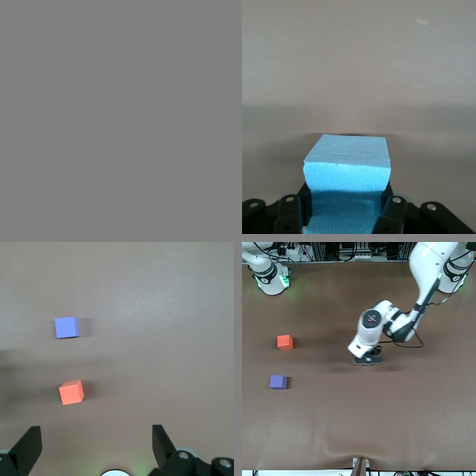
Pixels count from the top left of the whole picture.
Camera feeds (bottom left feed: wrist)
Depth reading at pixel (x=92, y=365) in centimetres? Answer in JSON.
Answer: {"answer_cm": 66.0}
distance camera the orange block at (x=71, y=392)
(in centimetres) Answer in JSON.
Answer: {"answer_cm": 60.9}
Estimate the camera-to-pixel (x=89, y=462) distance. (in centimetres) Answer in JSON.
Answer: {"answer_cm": 72.1}
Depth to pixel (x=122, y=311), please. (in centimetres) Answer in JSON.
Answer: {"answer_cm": 63.2}
